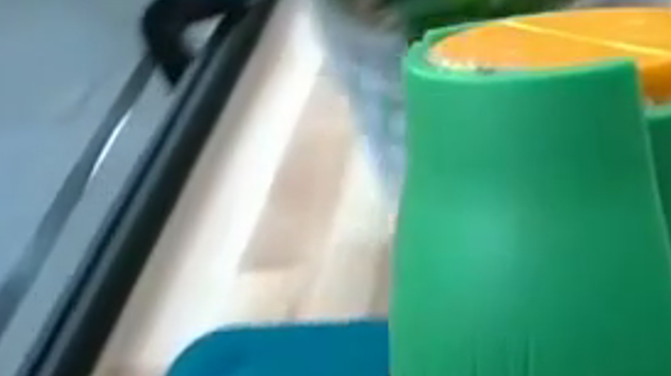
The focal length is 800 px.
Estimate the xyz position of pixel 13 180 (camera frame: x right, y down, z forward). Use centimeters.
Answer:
(-78.9, -0.9, 223.7)

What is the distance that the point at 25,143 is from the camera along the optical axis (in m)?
2.343

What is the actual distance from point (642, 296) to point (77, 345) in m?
0.368

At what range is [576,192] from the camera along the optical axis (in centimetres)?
6.2

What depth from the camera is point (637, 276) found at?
62 mm

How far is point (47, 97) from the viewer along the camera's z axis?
2.491m

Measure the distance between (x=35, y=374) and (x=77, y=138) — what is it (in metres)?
1.972

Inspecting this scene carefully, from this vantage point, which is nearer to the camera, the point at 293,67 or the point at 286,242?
the point at 286,242

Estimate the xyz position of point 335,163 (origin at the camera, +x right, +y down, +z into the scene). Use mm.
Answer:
(2, -13, 443)

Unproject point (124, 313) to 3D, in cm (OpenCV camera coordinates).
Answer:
(-10.1, 6.3, 41.7)

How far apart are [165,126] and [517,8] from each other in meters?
0.288

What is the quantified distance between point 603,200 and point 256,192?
0.391 m

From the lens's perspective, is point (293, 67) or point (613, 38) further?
point (293, 67)

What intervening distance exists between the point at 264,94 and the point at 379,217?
14.7 centimetres

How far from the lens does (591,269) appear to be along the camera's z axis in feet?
0.205

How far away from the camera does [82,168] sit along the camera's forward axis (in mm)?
2178

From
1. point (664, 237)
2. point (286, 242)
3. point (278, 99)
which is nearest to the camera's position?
point (664, 237)

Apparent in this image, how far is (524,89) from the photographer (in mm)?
62

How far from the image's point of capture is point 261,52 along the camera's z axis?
1.799 ft

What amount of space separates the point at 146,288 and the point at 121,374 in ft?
0.168

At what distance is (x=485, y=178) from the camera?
6.6cm

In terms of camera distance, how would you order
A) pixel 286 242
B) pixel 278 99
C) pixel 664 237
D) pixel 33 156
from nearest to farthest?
pixel 664 237
pixel 286 242
pixel 278 99
pixel 33 156

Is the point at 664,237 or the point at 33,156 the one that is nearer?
the point at 664,237
